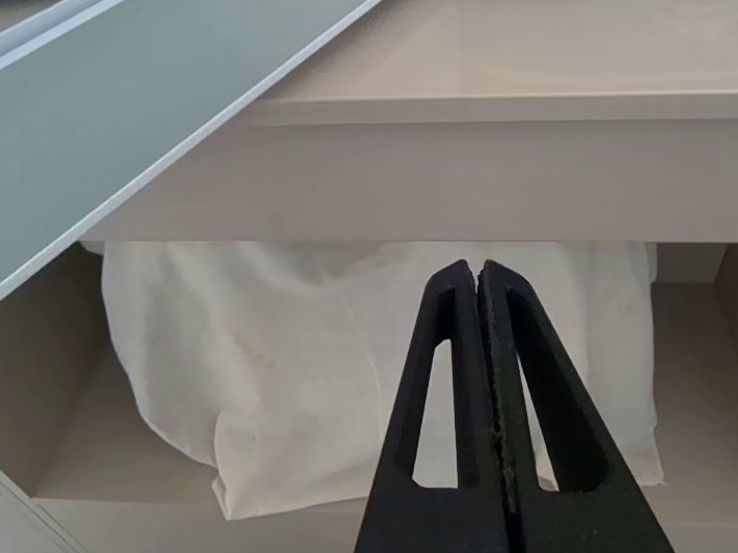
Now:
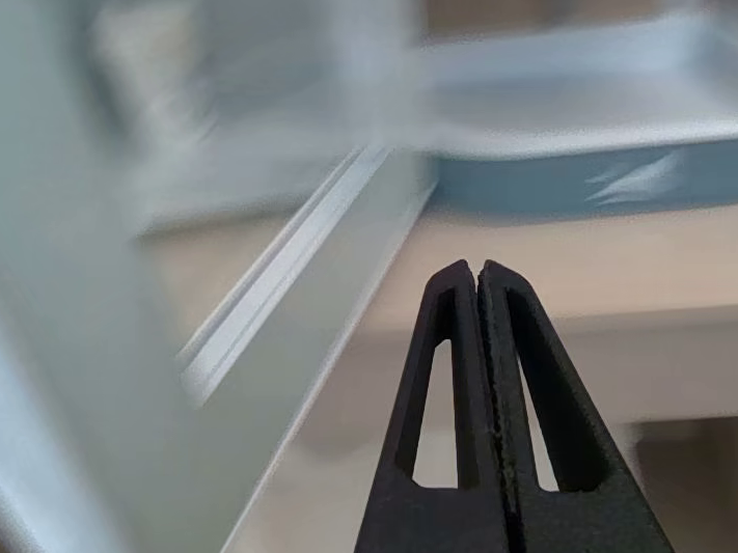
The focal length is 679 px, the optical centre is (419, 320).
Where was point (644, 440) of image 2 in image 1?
[657, 278]
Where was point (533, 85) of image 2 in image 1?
out of view
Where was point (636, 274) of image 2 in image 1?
[708, 49]
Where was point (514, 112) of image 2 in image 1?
out of view
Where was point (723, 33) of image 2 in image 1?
out of view
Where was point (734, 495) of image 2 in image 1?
out of view
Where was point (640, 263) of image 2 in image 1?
[714, 37]
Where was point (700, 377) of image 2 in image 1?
out of view
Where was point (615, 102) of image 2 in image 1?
out of view
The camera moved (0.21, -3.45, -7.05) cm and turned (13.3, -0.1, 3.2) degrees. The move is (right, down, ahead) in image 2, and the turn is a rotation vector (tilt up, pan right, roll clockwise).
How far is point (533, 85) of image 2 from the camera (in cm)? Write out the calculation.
Same point in image 1: out of view, so can't triangulate
Depth by eye ≈ 74.1 cm
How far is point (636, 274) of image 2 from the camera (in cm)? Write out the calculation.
Same point in image 1: (708, 49)
Lens distortion: small
Corrected for the turn = (708, 49) rotated by (-13.3, 0.1, -3.2) degrees = (681, 204)
Disparity in y = 204 − 274 = -70 px
Pixels from centre = 204 − 320 = -116 px
Depth = (focal length × move down − pixels from centre × move ahead) ÷ disparity = (679 × (-3.45) − (-116) × (-7.05)) ÷ (-70) = (-2342.55 − 817.8) ÷ (-70) = -3160.35 ÷ (-70) = 45.1 cm
